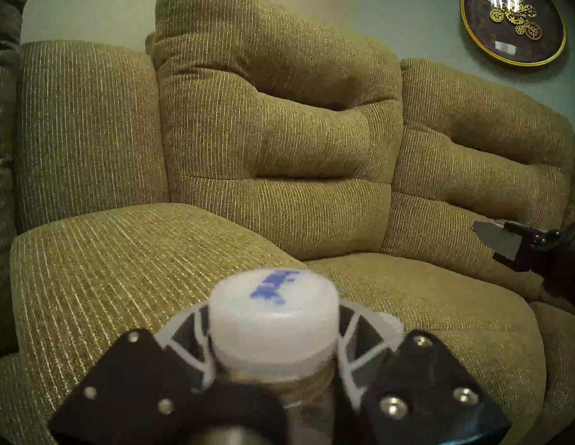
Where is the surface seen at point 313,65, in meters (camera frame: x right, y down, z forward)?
(0.066, -0.386, 0.585)

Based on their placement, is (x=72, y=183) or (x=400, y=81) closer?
(x=72, y=183)

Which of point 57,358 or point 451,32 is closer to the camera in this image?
point 57,358

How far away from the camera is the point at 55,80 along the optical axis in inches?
13.22

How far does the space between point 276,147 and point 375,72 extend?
1.275 feet

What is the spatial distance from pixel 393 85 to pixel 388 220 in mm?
416

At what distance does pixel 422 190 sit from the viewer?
0.758 m

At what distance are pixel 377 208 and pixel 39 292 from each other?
740 millimetres

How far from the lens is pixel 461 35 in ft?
3.482

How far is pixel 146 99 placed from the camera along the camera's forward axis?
18.92 inches

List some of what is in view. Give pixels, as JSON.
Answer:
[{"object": "white cap", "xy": [272, 302]}, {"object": "clock", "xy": [512, 18]}]

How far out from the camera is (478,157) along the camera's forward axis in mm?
728

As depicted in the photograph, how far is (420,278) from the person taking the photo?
62.4 centimetres

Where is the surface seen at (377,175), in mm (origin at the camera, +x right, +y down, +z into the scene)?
(259, -135, 713)

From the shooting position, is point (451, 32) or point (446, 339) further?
point (451, 32)

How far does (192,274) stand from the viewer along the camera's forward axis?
242 millimetres

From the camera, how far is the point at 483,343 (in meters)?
0.412

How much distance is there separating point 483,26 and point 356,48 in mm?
970
